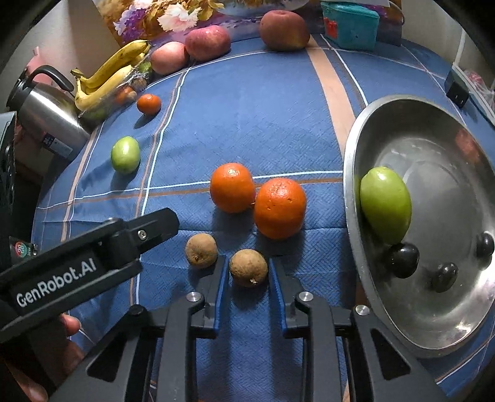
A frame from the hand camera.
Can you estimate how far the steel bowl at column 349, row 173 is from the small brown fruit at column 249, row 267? roughly 0.088 m
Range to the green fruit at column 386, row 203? roughly 0.093 m
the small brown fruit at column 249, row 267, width roughly 0.024 m
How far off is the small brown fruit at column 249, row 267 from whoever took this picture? roughly 0.117 m
